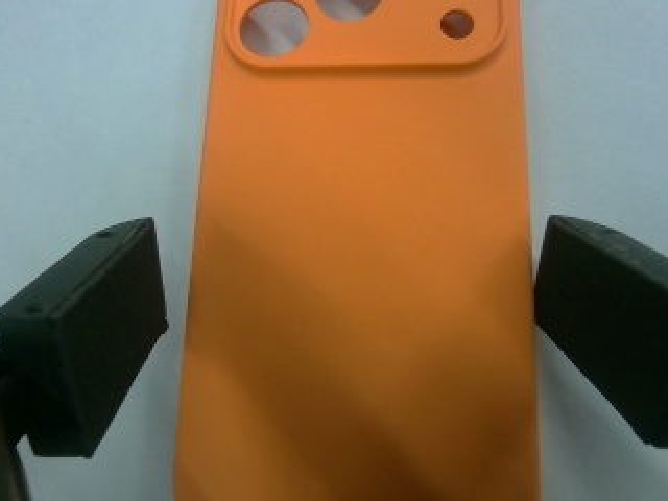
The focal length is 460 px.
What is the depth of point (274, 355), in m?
0.088
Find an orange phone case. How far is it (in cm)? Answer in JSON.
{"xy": [358, 366], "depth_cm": 8.7}
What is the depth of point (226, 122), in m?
0.107
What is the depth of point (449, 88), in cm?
10.3
